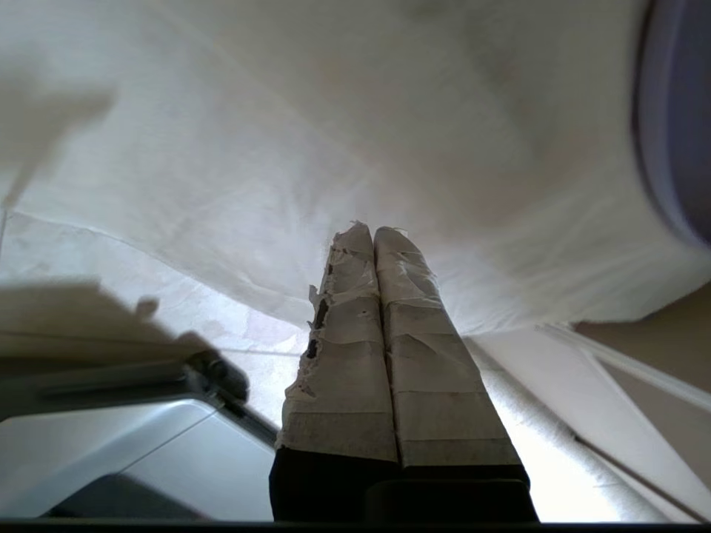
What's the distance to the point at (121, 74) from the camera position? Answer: 19.4 centimeters
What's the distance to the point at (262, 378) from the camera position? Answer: 71.9 centimeters
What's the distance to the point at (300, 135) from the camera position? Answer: 22.9 centimeters
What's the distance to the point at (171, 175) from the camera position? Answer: 23.8 centimeters
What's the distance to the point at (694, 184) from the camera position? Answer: 25.2 centimeters
